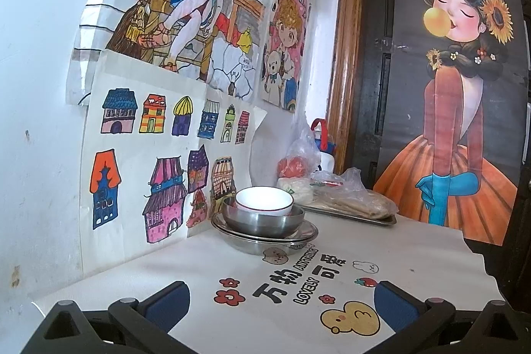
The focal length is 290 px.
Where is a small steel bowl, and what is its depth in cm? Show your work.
Position in the image: (256, 224)
Endpoints: (222, 214), (301, 224)
Apparent span = sqrt((301 - 222)**2 + (224 - 214)**2) = 80 px
Physical span ~ 11.3 cm
Distance from the camera = focal length * physical span / apparent span = 290 * 11.3 / 80 = 41.0 cm
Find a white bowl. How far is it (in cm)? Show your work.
Position in the image: (264, 200)
Endpoints: (236, 196), (292, 204)
Apparent span = sqrt((292 - 236)**2 + (204 - 196)**2) = 57 px
Physical span ~ 8.7 cm
Distance from the camera = focal length * physical span / apparent span = 290 * 8.7 / 57 = 44.3 cm
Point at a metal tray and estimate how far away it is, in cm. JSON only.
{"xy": [390, 221], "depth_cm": 64.9}
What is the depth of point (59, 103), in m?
0.183
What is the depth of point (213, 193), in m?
0.461
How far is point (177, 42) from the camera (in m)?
0.296
